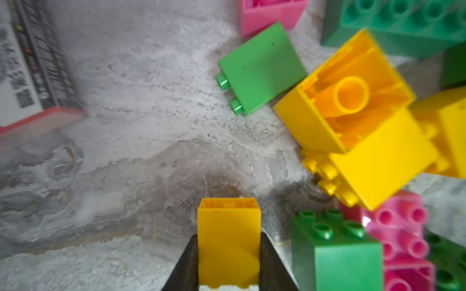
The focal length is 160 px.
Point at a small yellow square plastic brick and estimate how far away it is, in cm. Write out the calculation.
Location: (228, 217)
Edges: (198, 243), (260, 243)
Apparent size = 260 - 198 = 62 px
True size ≈ 3.1 cm
Distance = focal length * true size / apparent size = 160 * 3.1 / 62 = 8.0 cm
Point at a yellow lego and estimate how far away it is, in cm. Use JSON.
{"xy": [342, 102], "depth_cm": 7.1}
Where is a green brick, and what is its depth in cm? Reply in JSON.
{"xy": [337, 254], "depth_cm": 7.8}
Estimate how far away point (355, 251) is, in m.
0.078
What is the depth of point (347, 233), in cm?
8.5
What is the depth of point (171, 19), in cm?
10.3
